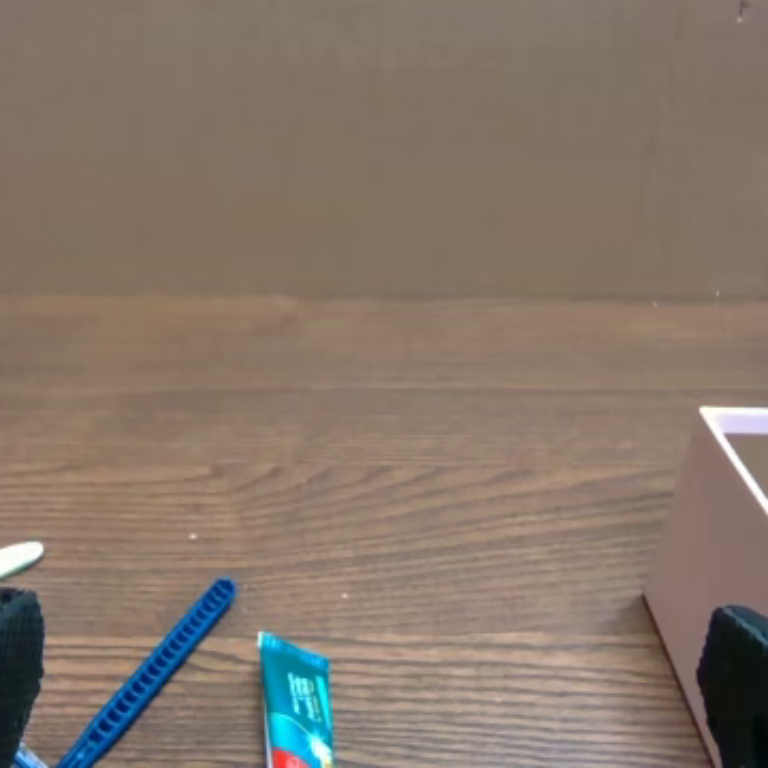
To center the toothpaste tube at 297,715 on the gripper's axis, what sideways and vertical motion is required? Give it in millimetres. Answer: 25 millimetres left, 141 millimetres down
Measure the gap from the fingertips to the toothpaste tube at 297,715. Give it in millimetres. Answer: 174 millimetres
